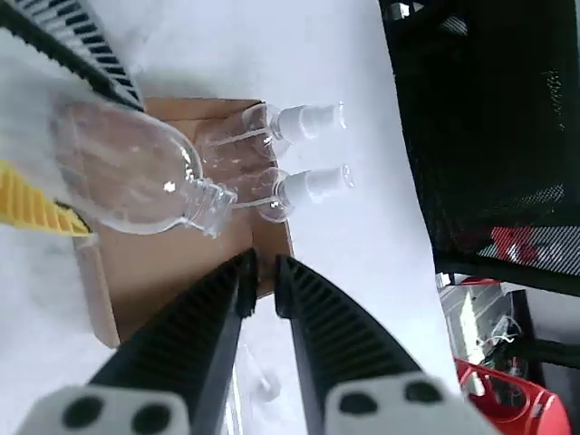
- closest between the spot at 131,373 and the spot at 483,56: the spot at 131,373
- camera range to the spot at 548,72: 49.0 cm
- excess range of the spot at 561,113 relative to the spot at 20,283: 21.1 cm
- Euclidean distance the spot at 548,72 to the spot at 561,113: 5.3 cm
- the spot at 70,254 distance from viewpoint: 29.4 cm
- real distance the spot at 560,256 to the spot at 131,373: 58.1 cm
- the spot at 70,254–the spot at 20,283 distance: 3.5 cm
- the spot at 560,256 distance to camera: 52.9 cm
